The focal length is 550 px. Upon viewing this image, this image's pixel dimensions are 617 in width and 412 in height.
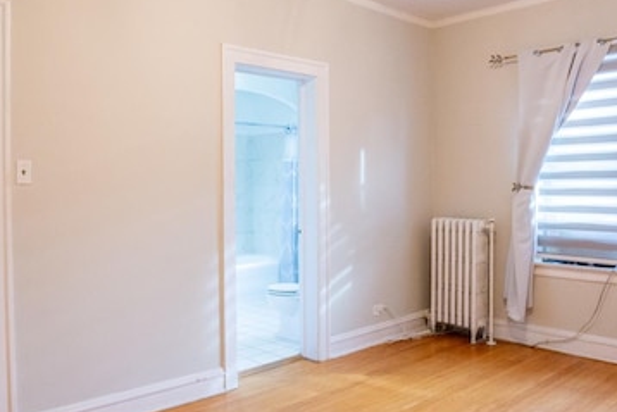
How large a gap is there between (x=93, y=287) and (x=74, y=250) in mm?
215

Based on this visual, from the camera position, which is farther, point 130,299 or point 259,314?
point 259,314

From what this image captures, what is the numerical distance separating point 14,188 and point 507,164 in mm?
3469

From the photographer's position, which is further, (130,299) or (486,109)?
(486,109)

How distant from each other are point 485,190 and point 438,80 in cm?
106

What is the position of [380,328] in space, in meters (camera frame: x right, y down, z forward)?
(0.56, 0.96, 4.40)

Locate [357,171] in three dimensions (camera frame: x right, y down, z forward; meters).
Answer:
(0.37, -0.27, 4.23)

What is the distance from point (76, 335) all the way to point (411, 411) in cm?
182

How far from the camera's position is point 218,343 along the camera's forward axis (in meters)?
3.37

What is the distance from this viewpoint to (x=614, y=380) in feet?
11.7

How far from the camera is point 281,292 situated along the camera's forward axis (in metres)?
4.71

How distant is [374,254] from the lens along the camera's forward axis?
4.38m

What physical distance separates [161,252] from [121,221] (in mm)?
293

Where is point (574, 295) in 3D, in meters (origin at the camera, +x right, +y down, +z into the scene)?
(1.94, 0.65, 4.09)

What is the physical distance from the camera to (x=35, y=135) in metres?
2.63

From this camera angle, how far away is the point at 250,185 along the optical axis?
6.77 m

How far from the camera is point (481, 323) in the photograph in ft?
14.6

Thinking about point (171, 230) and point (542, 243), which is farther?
point (542, 243)

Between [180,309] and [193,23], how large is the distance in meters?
1.66

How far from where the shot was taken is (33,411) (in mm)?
2673

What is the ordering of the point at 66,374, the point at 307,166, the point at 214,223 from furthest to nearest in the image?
the point at 307,166
the point at 214,223
the point at 66,374

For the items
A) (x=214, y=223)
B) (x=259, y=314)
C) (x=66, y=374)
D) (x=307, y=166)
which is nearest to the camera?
(x=66, y=374)

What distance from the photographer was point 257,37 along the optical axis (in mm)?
3522
